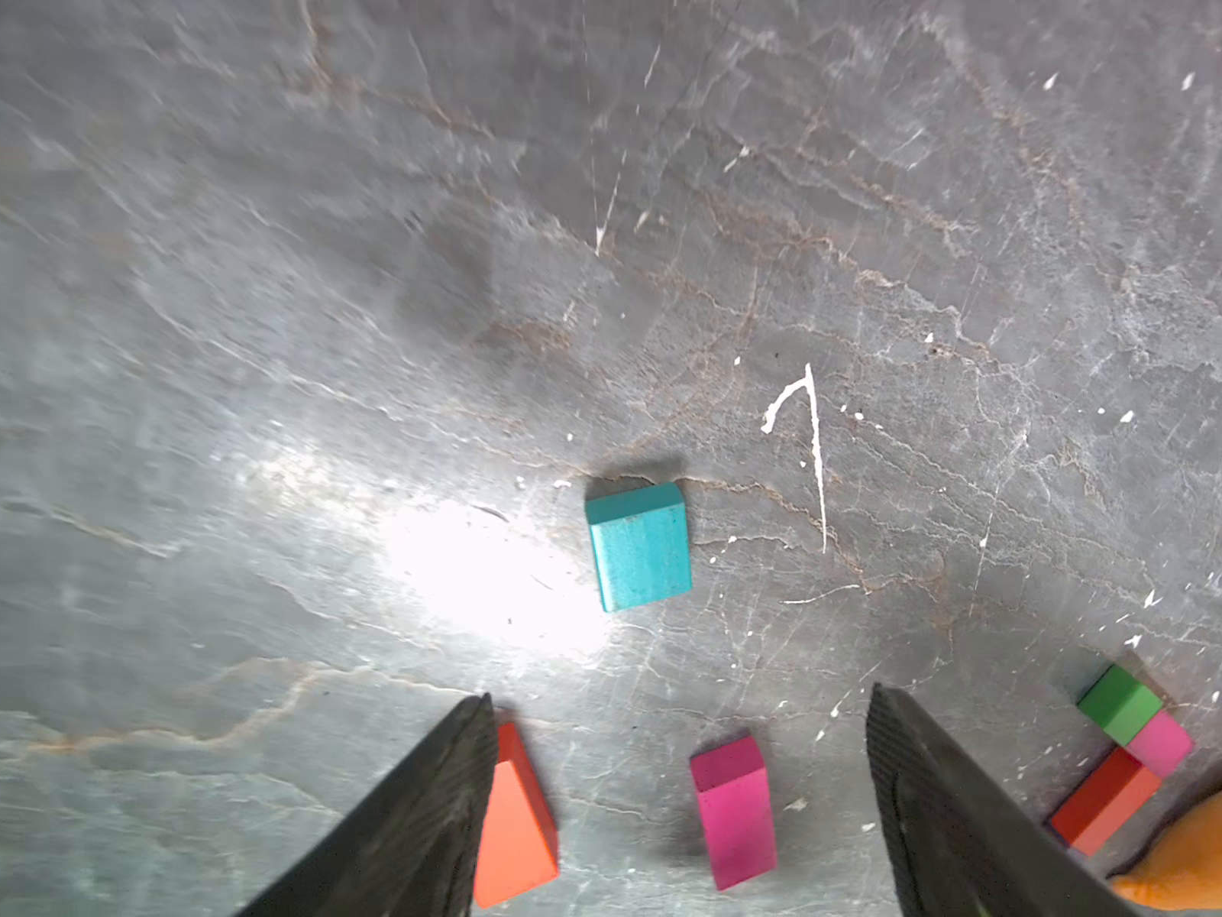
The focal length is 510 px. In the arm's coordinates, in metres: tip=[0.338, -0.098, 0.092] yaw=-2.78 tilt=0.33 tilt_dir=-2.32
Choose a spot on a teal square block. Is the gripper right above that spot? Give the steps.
Teal square block: pixel (640, 546)
Going straight down, the gripper lands at: (620, 552)
Gap right in the image ≈ 0.006 m
Gap up in the image ≈ 0.001 m
Image right, in the arm's axes = (cos(yaw), sin(yaw)) = (cos(-2.78), sin(-2.78)) = (-0.935, -0.354)
Image up, in the arm's axes = (-sin(yaw), cos(yaw)) = (0.354, -0.935)
Move = gap right × image right + gap up × image up = 0.006 × (-0.935, -0.354) + 0.001 × (0.354, -0.935) = (-0.005, -0.003) m
New position = tip + move = (0.338, -0.098) + (-0.005, -0.003) = (0.333, -0.101) m
Length of the move = √((-0.005)² + (-0.003)²) = 0.006 m
Lined up (within 0.02 m)? 0.006 < 0.02, so yes
